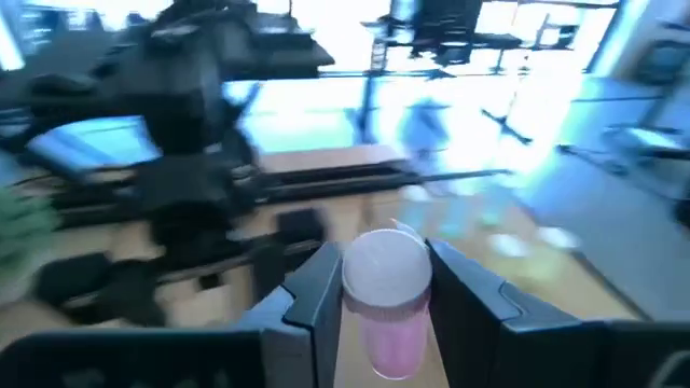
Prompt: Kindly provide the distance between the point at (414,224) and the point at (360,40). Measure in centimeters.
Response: About 313.2 centimeters

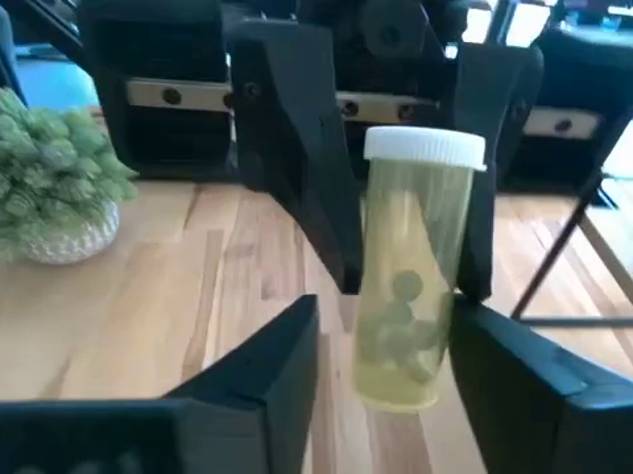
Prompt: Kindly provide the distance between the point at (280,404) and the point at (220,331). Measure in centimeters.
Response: About 33.6 centimeters

